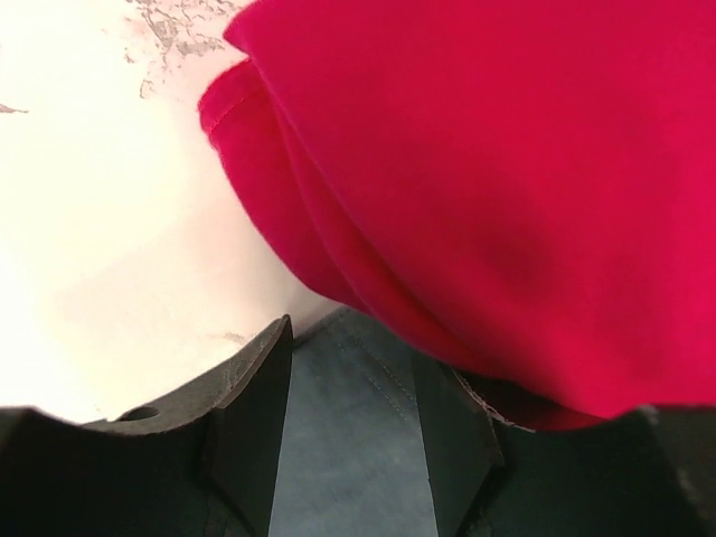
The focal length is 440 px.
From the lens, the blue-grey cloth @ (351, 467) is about sixteen centimetres away.
